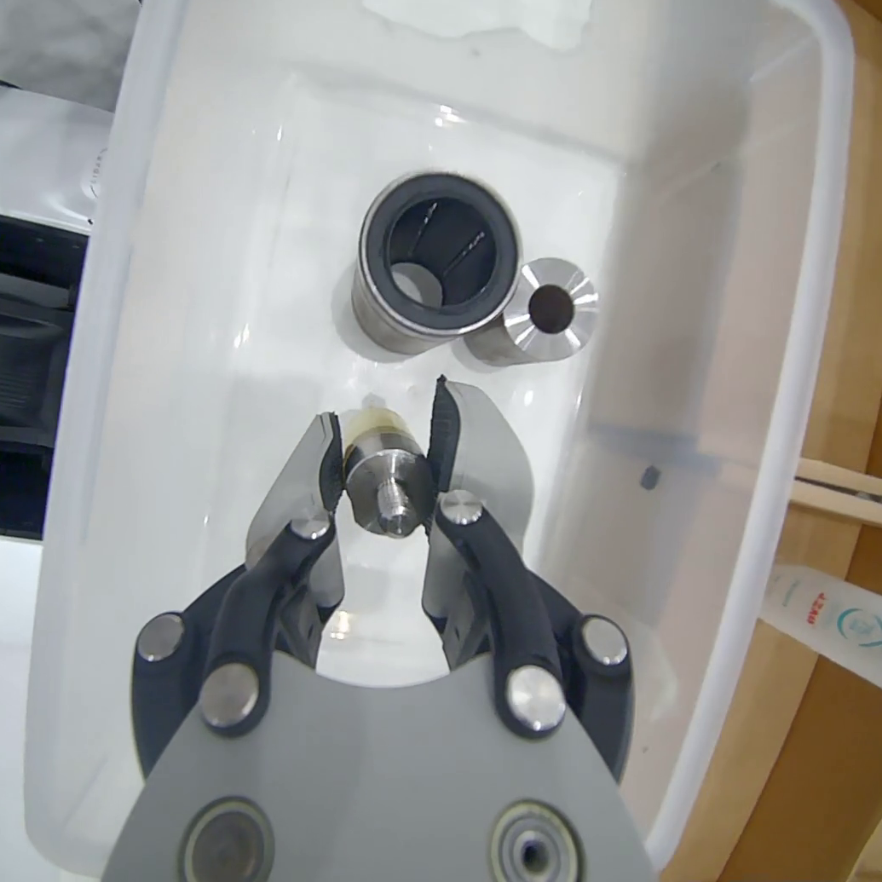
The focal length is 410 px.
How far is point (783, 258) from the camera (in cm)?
11.9
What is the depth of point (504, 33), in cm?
14.5
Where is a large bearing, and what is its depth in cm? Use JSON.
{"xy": [439, 245], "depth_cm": 15.9}
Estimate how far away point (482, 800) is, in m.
0.05
